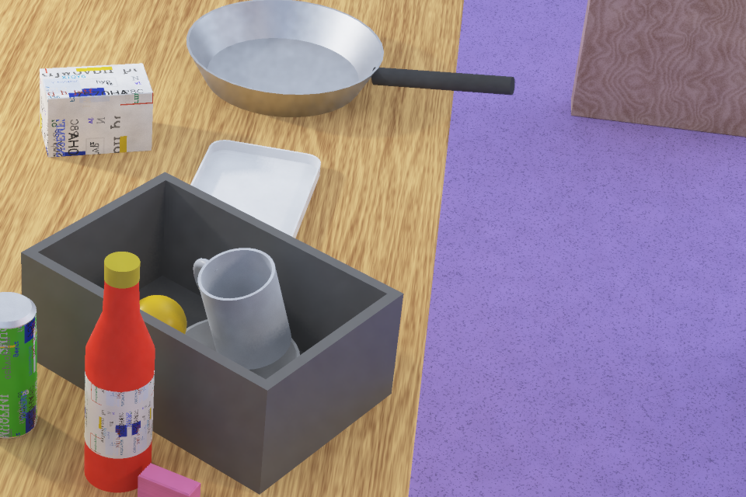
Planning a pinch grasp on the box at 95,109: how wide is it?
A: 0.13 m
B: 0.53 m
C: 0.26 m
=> A
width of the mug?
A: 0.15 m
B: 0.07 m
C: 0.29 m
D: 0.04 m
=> B
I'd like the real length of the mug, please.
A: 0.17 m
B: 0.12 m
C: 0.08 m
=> B
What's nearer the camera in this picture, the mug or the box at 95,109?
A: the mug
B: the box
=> A
